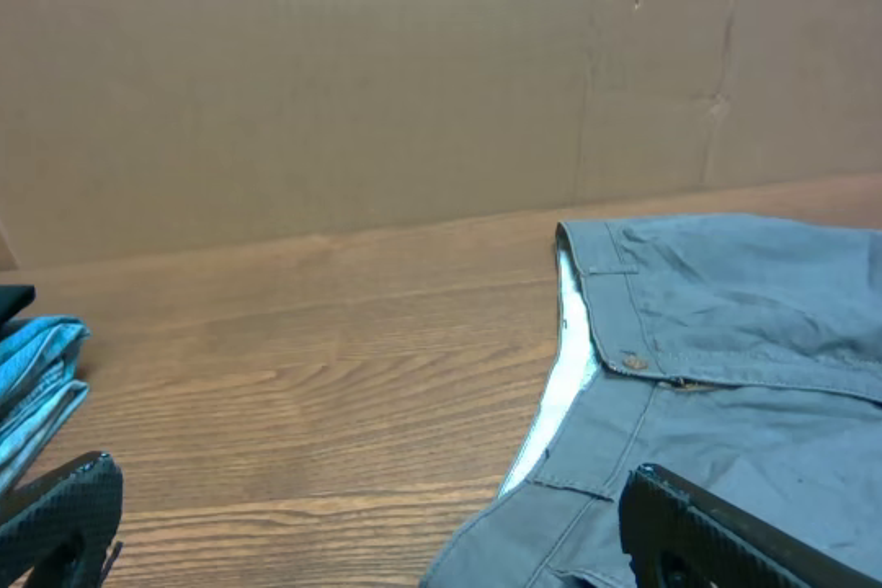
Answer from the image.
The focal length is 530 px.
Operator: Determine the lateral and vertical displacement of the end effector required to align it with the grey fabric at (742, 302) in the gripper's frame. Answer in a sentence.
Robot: To line the gripper up with the grey fabric at (742, 302) in its own frame, it should move 27.5 cm to the right and 10.6 cm down.
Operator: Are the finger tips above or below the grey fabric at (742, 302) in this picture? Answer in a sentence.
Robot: In the picture, the finger tips are below the grey fabric at (742, 302).
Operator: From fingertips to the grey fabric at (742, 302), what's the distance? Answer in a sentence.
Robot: Measured at the fingertips, my distance to the grey fabric at (742, 302) is 40.8 cm.
